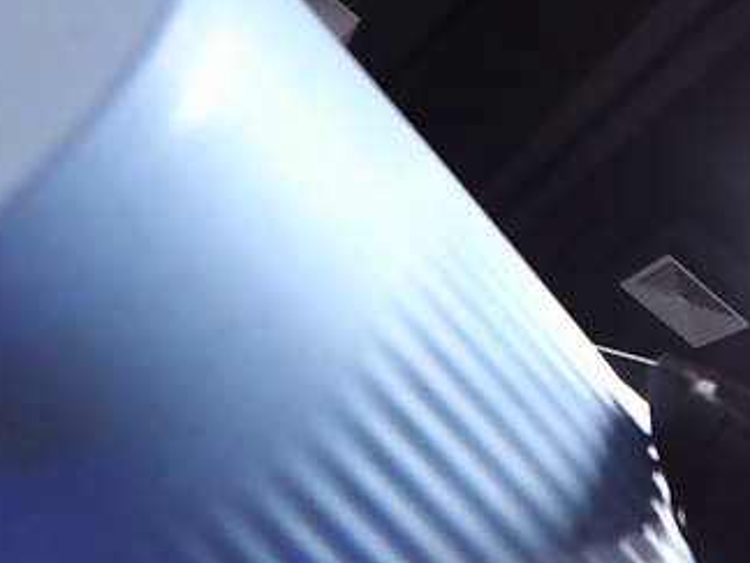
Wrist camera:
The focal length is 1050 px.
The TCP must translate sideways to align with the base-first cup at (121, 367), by 13 mm to the left.
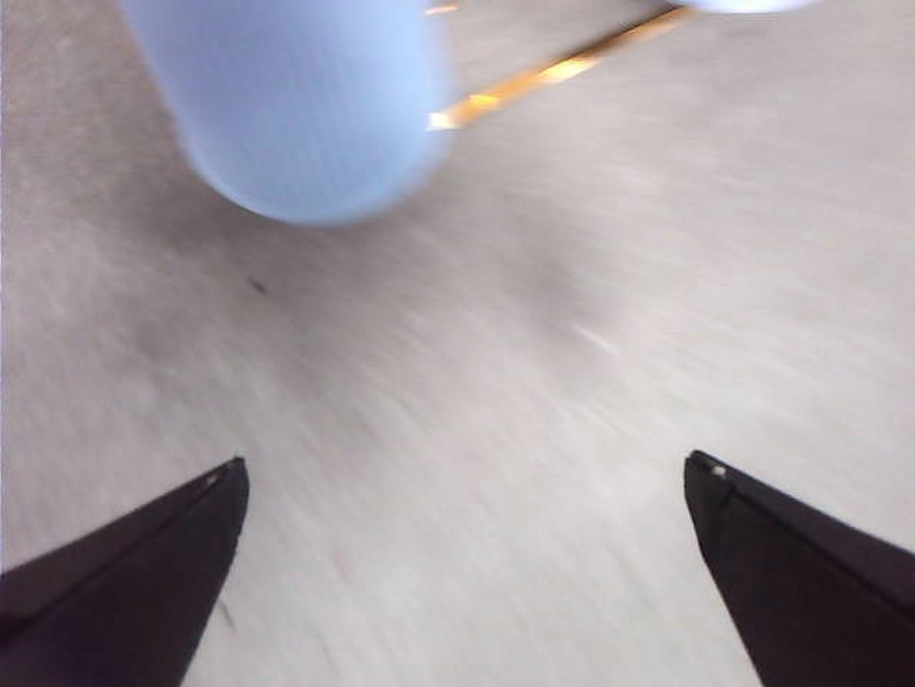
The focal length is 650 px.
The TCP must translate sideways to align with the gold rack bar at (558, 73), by 37 mm to the right.
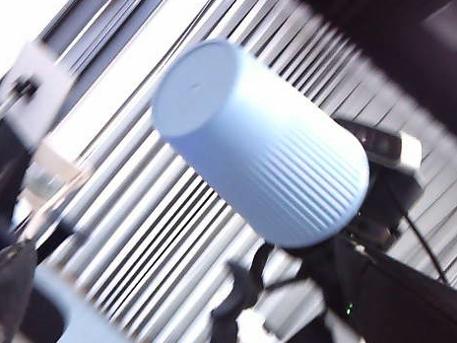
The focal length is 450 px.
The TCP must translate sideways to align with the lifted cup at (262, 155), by 50 mm to the right.
